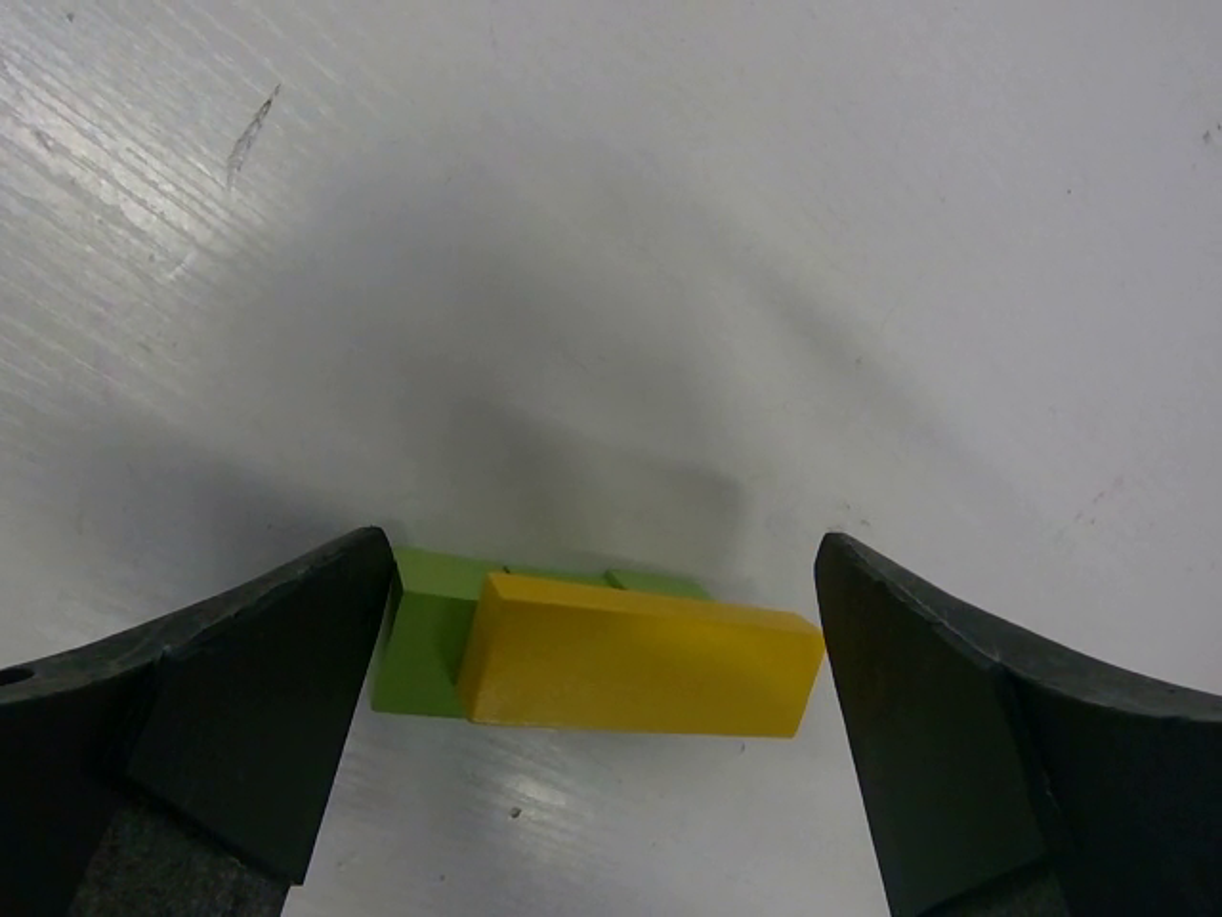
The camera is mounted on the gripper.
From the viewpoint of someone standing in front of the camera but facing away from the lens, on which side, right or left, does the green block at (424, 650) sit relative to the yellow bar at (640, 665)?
Left
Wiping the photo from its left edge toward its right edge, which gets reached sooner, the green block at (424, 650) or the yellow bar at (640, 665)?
The green block
